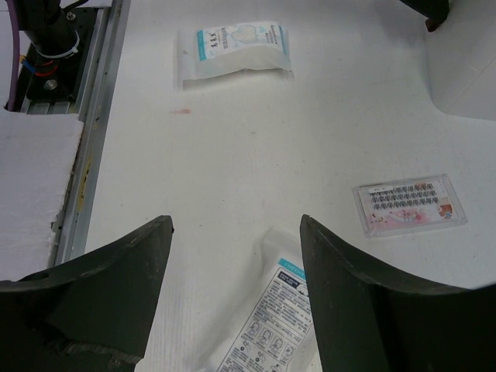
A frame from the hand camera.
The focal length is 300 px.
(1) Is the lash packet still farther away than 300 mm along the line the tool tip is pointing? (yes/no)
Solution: no
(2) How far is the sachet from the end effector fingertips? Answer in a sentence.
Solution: Measured at the fingertips, my distance to the sachet is 164 mm.
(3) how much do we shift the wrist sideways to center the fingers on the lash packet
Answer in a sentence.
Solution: Seen from the wrist camera, the lash packet is offset from the fingertips by 201 mm to the right.
